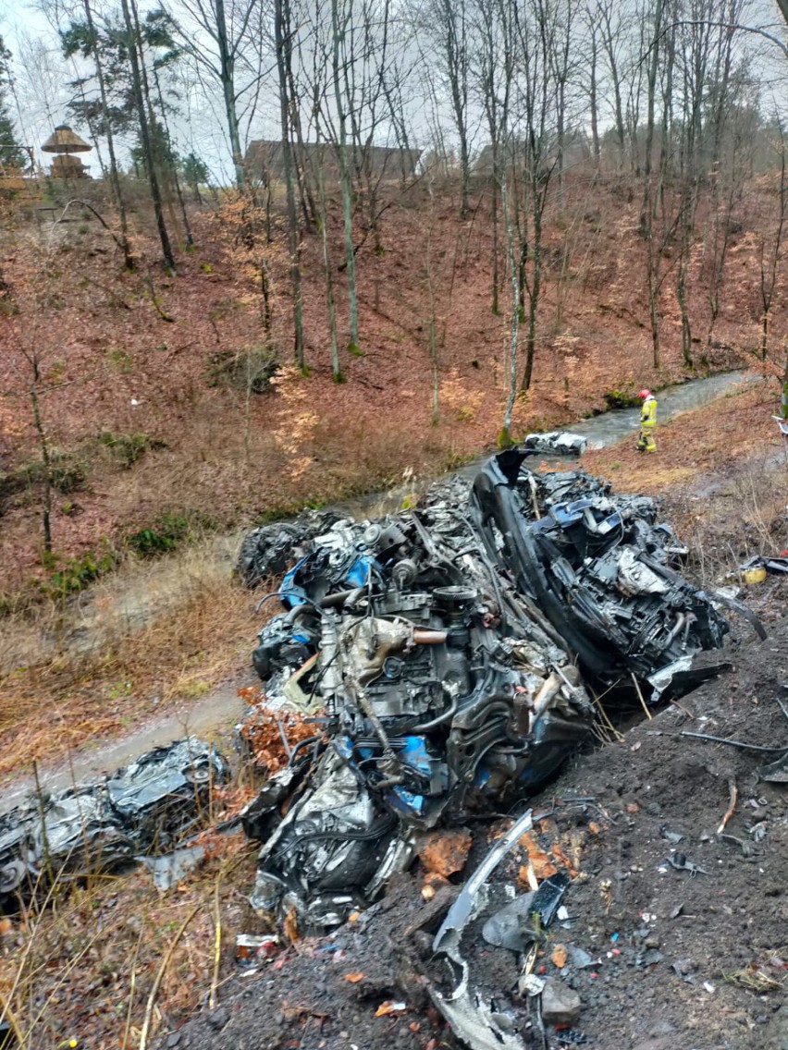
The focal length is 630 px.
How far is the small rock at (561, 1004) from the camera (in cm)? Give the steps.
Edge pixels: (552, 978), (552, 1024)
Real size ≈ 19.0 cm
Apparent size = 1024 − 978 = 46 px
Distance from the camera = focal length × real size / apparent size = 630 × 19.0 / 46 = 260.2 cm
